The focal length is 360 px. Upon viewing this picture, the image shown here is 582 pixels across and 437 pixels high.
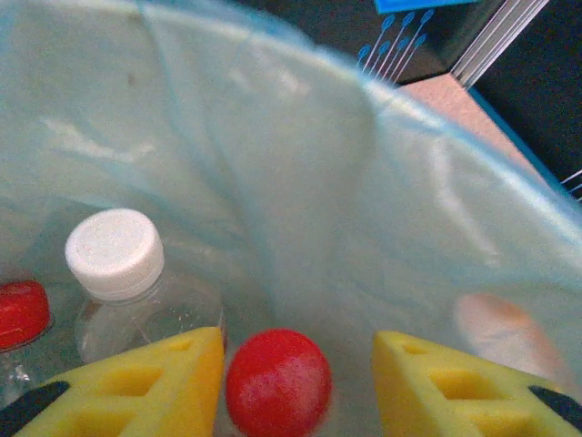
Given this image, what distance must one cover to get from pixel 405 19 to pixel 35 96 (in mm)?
468

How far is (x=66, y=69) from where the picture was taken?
0.295 feet

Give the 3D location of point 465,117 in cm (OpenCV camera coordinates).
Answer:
(29.3, -16.8, 59.2)

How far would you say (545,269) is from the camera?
0.341 ft

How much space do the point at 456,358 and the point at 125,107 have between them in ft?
0.359

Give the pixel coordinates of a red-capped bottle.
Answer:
[277,381]

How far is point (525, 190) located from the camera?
9.7 centimetres

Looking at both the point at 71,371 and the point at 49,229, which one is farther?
the point at 49,229

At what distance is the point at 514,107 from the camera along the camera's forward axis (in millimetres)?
611

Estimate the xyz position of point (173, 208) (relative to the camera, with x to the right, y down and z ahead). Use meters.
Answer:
(-0.052, -0.004, 0.156)

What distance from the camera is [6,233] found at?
13.0 centimetres

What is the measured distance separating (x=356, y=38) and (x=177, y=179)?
372 mm

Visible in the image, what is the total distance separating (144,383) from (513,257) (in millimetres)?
108

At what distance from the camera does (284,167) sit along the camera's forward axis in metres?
0.135

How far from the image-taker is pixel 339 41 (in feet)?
1.370

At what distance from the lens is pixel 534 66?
0.562m

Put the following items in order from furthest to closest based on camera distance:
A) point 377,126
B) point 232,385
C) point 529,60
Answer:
point 529,60, point 377,126, point 232,385

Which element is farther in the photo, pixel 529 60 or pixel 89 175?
pixel 529 60
